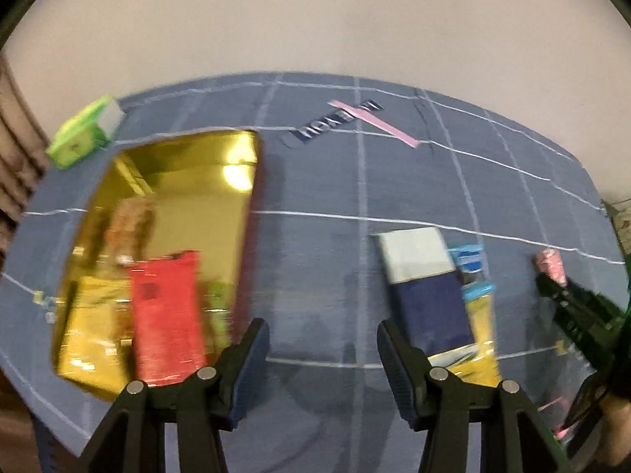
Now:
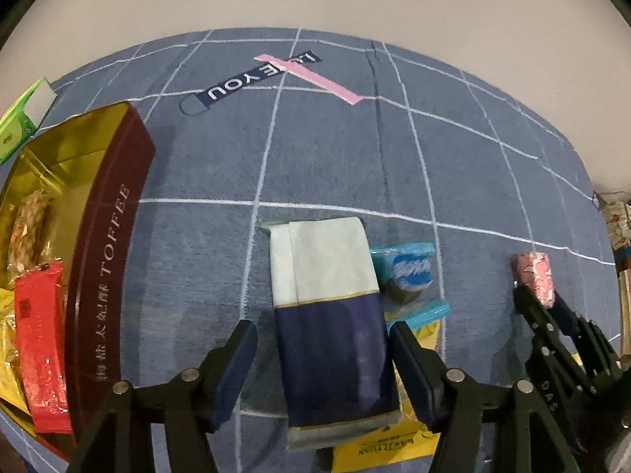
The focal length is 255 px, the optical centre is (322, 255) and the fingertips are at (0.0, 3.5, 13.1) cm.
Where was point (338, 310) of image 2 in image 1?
[433, 282]
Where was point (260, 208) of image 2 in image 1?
[366, 221]
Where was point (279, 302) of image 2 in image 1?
[396, 280]
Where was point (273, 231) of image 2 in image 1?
[383, 236]
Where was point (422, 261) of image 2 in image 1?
[475, 256]
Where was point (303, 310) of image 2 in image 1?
[412, 284]
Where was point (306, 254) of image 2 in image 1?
[408, 250]
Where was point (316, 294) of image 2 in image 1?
[418, 274]
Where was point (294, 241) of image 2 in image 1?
[400, 242]
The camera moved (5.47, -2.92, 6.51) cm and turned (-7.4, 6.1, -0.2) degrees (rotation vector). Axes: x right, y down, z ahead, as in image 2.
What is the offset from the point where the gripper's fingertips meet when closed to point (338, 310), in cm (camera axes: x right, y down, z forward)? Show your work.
In image 1: (433, 282)
Lens distortion: too large to triangulate
Depth: about 11.5 cm
Right of the camera = (x - centre x) * depth / focal length = (338 - 322) * 11.5 / 255 = 0.7 cm
Down from the camera = (y - centre y) * depth / focal length = (310 - 255) * 11.5 / 255 = 2.5 cm
Offset = (right, down, depth) - fingertips = (0.7, 2.5, 11.5) - (0.0, 3.5, 13.1) = (0.7, -1.0, -1.6) cm
Between the fingers? maybe
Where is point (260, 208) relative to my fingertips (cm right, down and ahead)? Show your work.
In image 1: (366, 221)
Lens distortion: small
Corrected for the turn = (366, 221) rotated by (7.4, -6.1, 0.2) degrees = (339, 187)
Shift in x = 339 - 260 = 79 px
Pixels from centre = 339 - 322 = 17 px
Depth = (focal length * move right - pixels from centre * move ahead) / shift = (255 * 5.47 - 17 * 6.51) / 79 = (1394.85 - 110.67) / 79 = 1284.18 / 79 = 16.3 cm
Right of the camera = (x - centre x) * depth / focal length = (260 - 322) * 16.3 / 255 = -4.0 cm
Down from the camera = (y - centre y) * depth / focal length = (208 - 255) * 16.3 / 255 = -3.0 cm
Offset = (right, down, depth) - fingertips = (-4.0, -3.0, 16.3) - (0.0, 3.5, 13.1) = (-4.0, -6.5, 3.2) cm
Between the fingers? no
